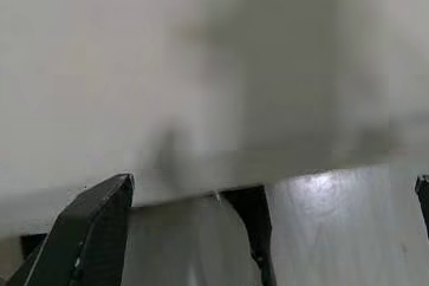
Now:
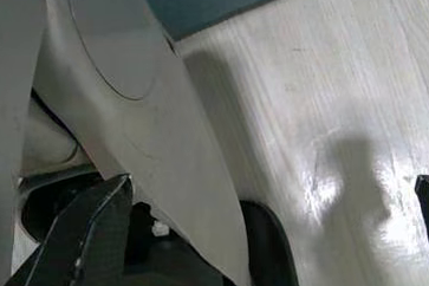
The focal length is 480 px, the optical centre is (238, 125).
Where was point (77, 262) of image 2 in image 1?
on the gripper
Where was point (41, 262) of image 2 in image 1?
on the gripper
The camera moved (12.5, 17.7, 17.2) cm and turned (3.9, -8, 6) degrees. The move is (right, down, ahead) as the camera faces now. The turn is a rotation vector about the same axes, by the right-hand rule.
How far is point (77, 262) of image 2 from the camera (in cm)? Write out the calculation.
Match in image 1: it moves with the camera, so can't triangulate
Depth: about 7.7 cm
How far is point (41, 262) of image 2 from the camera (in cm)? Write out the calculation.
Match in image 1: it moves with the camera, so can't triangulate
Depth: about 7.6 cm
